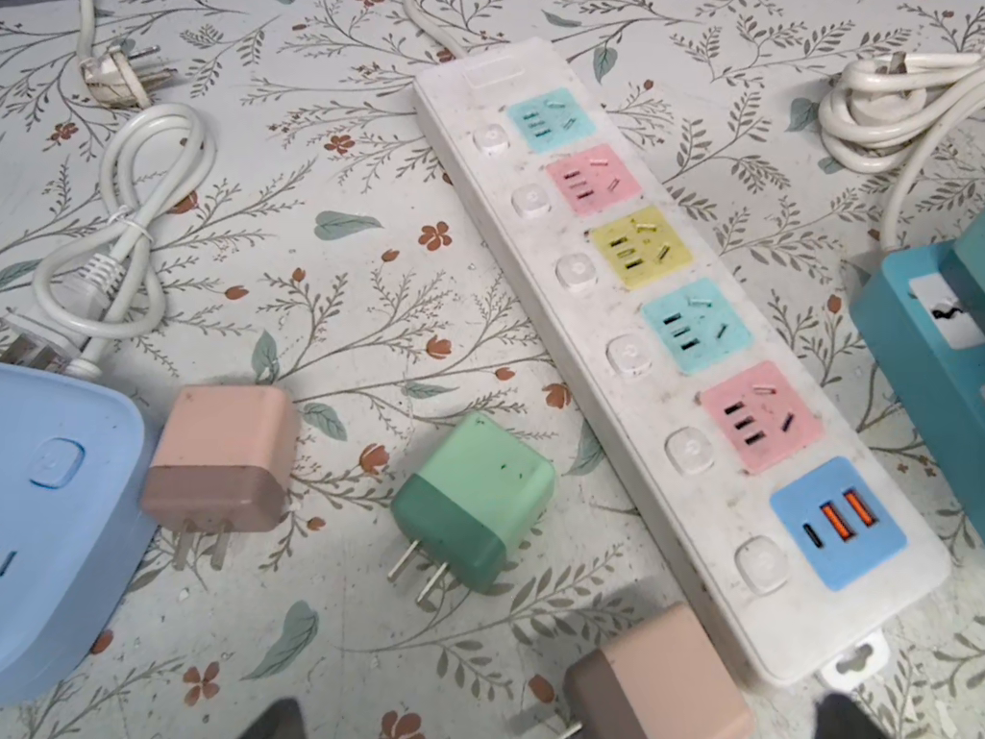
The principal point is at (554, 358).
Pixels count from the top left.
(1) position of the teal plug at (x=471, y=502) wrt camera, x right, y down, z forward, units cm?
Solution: (-3.0, 4.4, 22.1)
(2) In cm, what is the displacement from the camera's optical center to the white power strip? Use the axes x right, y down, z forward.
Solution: (7.9, 5.5, 21.4)
